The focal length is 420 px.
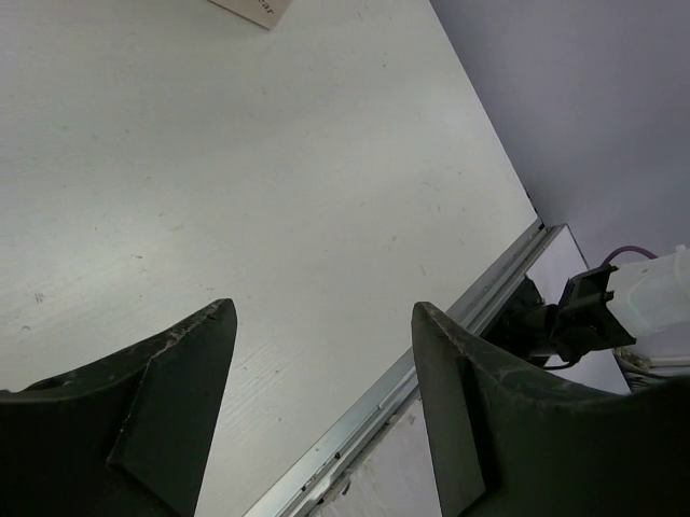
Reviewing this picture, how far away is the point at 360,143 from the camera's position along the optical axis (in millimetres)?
475

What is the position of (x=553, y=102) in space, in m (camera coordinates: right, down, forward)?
(0.338, -0.249, 0.654)

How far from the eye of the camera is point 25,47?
29.3 cm

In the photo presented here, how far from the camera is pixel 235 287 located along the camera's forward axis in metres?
0.343

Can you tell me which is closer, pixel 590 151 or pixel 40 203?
pixel 40 203

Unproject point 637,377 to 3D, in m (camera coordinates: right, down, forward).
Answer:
(0.520, 0.199, 0.723)

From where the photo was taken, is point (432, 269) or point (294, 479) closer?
point (294, 479)

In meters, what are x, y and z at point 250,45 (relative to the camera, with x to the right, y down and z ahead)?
(-0.085, -0.214, 0.415)

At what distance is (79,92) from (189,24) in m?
0.128

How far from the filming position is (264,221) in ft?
1.232

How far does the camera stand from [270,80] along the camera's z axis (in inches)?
16.50

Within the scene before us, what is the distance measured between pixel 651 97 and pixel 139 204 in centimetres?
66.4

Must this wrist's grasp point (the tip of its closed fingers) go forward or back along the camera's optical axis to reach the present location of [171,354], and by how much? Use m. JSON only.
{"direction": "back", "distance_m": 0.053}

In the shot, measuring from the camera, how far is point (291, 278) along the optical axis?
1.238 ft

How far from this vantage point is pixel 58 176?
286 millimetres

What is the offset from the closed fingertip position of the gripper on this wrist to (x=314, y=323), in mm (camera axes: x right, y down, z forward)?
(-15, 38, 231)

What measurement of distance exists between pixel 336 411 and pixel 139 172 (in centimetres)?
25.5

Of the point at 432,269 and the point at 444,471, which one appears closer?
the point at 444,471

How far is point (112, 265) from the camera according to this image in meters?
0.292

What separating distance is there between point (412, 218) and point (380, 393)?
0.674ft

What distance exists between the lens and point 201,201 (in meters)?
0.344

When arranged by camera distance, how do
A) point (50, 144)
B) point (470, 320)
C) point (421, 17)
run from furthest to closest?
point (421, 17) > point (470, 320) > point (50, 144)

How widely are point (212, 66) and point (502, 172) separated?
46.1cm

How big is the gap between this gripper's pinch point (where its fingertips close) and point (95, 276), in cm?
20.8

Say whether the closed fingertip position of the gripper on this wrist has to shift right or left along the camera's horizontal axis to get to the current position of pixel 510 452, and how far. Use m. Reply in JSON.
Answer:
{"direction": "right", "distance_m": 0.032}

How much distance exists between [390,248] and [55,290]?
0.310 meters

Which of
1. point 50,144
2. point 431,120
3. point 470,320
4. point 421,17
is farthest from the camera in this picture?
point 421,17
